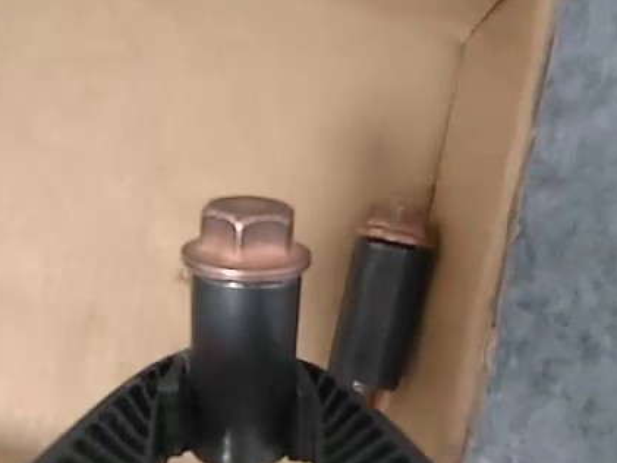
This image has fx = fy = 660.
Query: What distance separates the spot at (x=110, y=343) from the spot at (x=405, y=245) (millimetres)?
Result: 81 mm
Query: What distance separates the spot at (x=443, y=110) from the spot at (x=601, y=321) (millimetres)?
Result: 72 mm
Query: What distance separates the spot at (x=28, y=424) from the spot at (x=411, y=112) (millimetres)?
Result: 131 mm
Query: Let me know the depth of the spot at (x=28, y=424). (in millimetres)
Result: 166 mm
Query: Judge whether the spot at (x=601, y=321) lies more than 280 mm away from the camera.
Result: No
